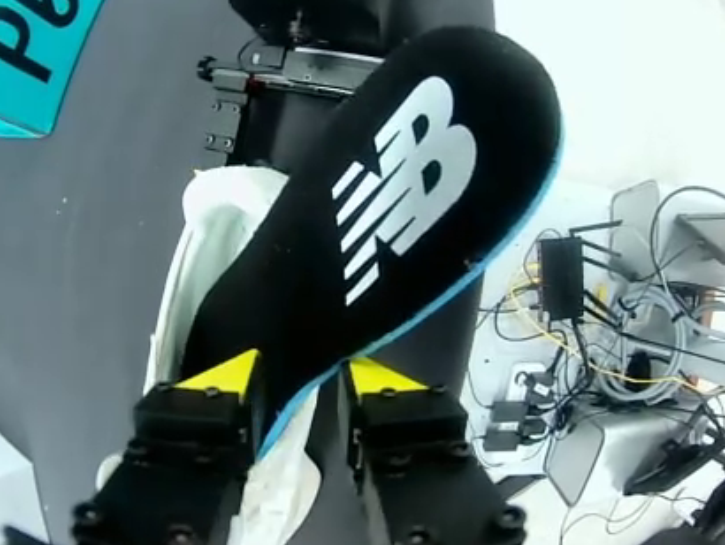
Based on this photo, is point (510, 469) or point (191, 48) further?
point (510, 469)

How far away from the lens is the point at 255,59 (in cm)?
18.1

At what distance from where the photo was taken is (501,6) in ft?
3.145

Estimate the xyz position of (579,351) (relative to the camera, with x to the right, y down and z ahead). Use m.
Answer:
(0.563, 0.216, 0.832)

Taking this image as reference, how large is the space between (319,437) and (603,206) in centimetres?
97.2

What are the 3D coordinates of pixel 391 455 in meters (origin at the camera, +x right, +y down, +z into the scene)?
(0.008, 0.042, 0.078)

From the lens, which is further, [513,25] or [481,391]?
[513,25]

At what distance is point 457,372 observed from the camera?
23.6 centimetres

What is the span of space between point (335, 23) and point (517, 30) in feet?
3.882

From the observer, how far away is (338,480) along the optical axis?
242mm

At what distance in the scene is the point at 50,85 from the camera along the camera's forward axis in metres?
0.233

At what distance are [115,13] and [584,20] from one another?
143.6 cm

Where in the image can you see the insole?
(405, 204)

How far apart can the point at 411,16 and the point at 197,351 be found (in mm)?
269

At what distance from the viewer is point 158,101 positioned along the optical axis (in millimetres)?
246

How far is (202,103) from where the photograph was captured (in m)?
0.243

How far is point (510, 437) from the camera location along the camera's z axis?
0.832 metres
